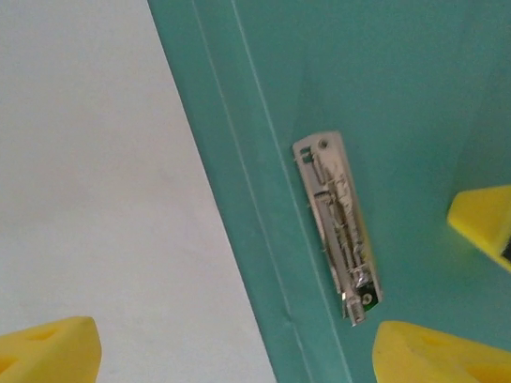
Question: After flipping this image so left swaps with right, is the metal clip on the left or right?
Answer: left

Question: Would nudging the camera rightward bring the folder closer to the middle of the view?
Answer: yes

